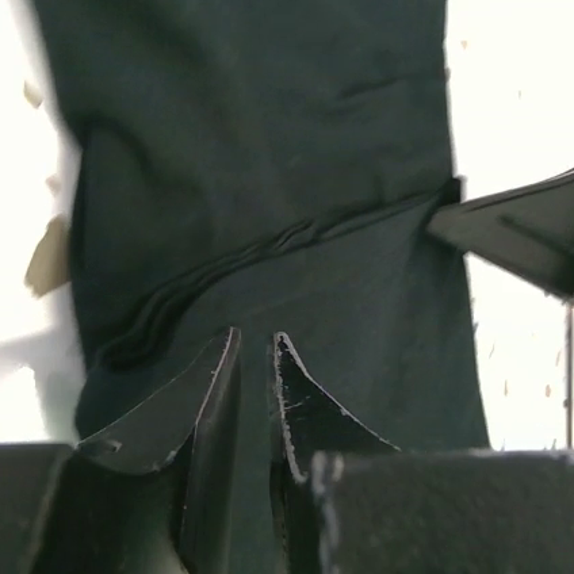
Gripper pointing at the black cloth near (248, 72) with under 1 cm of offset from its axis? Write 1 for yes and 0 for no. 0
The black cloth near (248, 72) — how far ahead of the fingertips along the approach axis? 9.7 cm.
